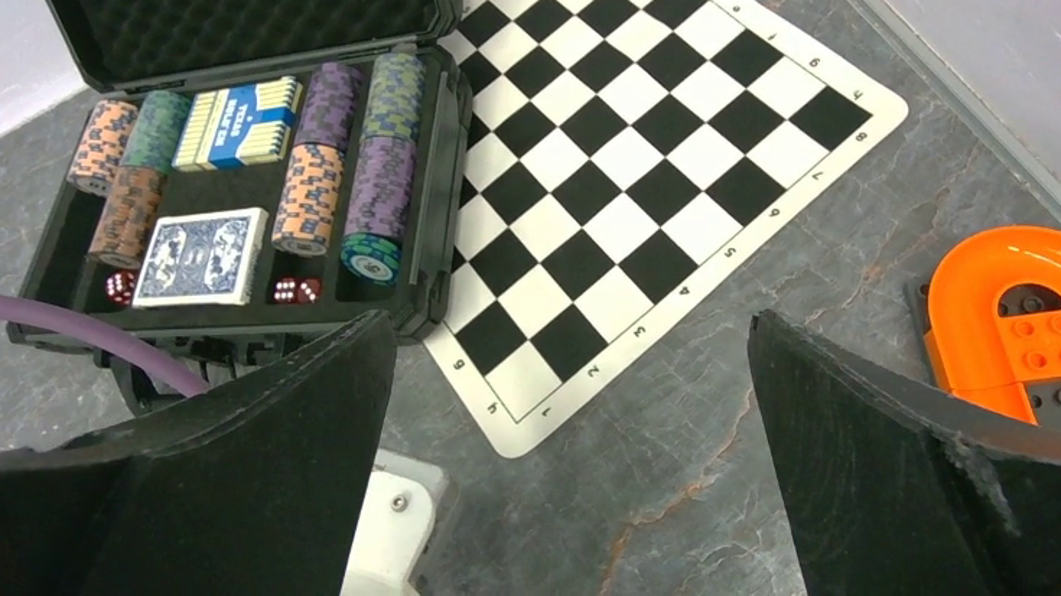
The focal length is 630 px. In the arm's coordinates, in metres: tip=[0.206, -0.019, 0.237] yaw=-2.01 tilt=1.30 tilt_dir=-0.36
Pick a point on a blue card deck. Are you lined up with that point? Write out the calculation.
Blue card deck: at (199, 256)
Spot straight below the gripper: (680, 432)
Gap right in the picture ≈ -0.306 m
Gap up in the picture ≈ 0.115 m
Picture right, in the arm's axes = (cos(yaw), sin(yaw)) = (cos(-2.01), sin(-2.01)) = (-0.425, -0.905)
Picture up, in the arm's axes = (-sin(yaw), cos(yaw)) = (0.905, -0.425)
Move = gap right × picture right + gap up × picture up = -0.306 × (-0.425, -0.905) + 0.115 × (0.905, -0.425) = (0.234, 0.228) m
Goal = tip + move = (0.206, -0.019) + (0.234, 0.228) = (0.440, 0.209) m
Distance to move = √(0.234² + 0.228²) = 0.327 m
Lined up (within 0.02 m)? 0.327 ≥ 0.02, so no
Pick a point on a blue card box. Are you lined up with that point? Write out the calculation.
Blue card box: at (237, 124)
Spot straight below the gripper: (680, 432)
Gap right in the picture ≈ -0.300 m
Gap up in the picture ≈ 0.217 m
Picture right, in the arm's axes = (cos(yaw), sin(yaw)) = (cos(-2.01), sin(-2.01)) = (-0.425, -0.905)
Picture up, in the arm's axes = (-sin(yaw), cos(yaw)) = (0.905, -0.425)
Move = gap right × picture right + gap up × picture up = -0.300 × (-0.425, -0.905) + 0.217 × (0.905, -0.425) = (0.324, 0.179) m
Goal = tip + move = (0.206, -0.019) + (0.324, 0.179) = (0.530, 0.160) m
Distance to move = √(0.324² + 0.179²) = 0.370 m
Lined up (within 0.02 m)? 0.370 ≥ 0.02, so no
